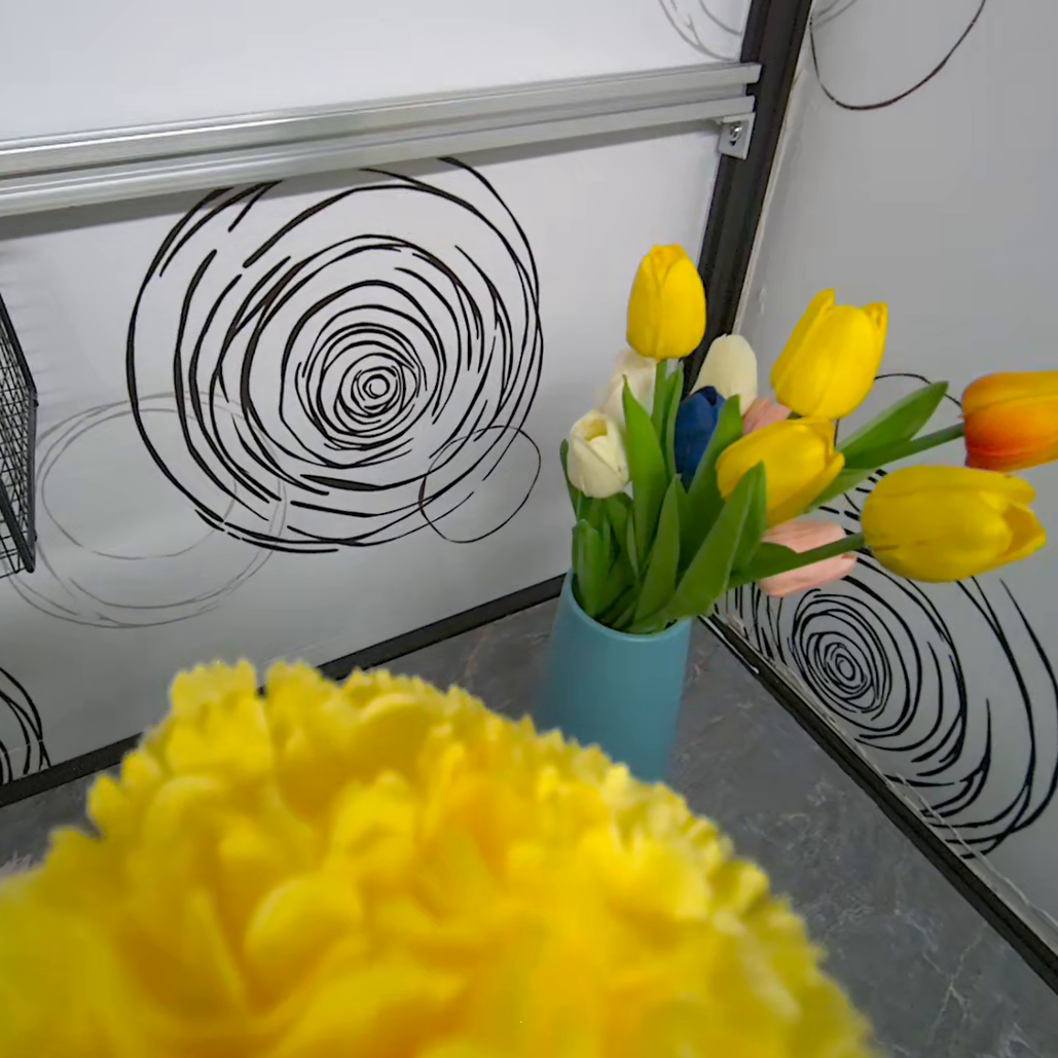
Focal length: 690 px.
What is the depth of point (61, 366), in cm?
43.9
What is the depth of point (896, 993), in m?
0.426
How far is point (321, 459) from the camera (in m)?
0.553
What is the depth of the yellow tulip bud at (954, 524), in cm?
18.9
